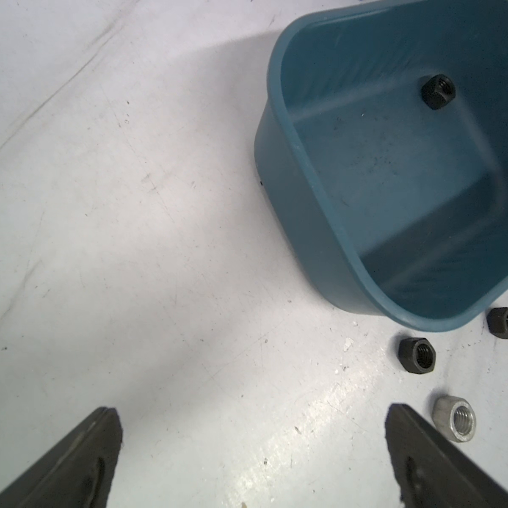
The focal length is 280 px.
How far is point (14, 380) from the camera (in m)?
0.13
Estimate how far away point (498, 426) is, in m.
0.21
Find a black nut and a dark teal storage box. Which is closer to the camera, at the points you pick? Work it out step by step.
Black nut: at (415, 352), depth ≈ 18.9 cm
Dark teal storage box: at (423, 203), depth ≈ 22.7 cm
Compare the depths: 18.9 < 22.7
Closer to the camera: black nut
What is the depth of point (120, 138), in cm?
16.9
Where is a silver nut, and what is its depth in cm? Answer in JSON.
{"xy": [452, 415], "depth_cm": 18.8}
